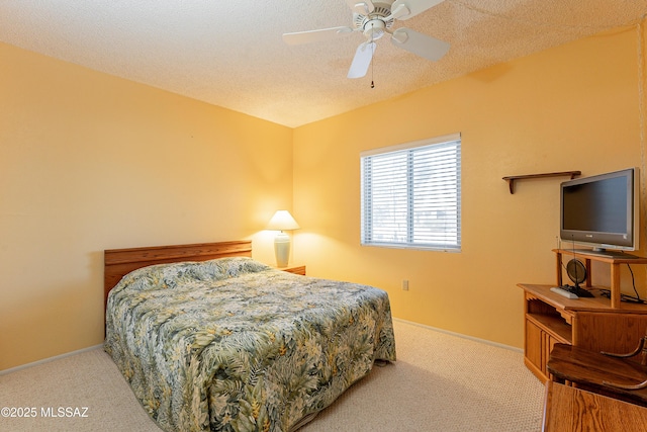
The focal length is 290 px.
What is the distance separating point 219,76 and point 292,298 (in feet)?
7.52

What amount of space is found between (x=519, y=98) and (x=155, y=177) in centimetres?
368

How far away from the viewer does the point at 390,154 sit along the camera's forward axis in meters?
3.58

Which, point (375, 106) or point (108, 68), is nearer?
point (108, 68)

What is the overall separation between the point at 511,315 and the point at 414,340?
90cm

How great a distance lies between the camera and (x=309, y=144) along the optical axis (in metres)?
4.39

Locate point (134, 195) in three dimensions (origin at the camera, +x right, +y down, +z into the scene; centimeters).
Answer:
(-195, -21, 303)

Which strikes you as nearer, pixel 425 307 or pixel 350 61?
pixel 350 61

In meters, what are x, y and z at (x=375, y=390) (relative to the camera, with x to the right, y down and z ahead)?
(0.37, 1.24, 2.10)

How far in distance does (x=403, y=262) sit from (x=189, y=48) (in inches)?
118

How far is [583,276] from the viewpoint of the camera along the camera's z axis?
2039 millimetres

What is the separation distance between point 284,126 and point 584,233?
3.77 metres

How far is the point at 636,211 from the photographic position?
1.78 m

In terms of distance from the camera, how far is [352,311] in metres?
2.13

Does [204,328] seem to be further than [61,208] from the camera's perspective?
No

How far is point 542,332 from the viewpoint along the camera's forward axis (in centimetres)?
217

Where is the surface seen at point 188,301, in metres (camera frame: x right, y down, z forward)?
(-1.02, 0.65, 2.22)

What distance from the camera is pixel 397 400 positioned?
1.98 meters

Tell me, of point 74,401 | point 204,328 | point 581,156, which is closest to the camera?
point 204,328

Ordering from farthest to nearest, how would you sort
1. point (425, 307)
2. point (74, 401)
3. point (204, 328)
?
point (425, 307) > point (74, 401) > point (204, 328)

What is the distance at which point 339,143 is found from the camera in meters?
4.04

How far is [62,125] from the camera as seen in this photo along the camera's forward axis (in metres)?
2.61

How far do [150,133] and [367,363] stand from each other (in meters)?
3.10
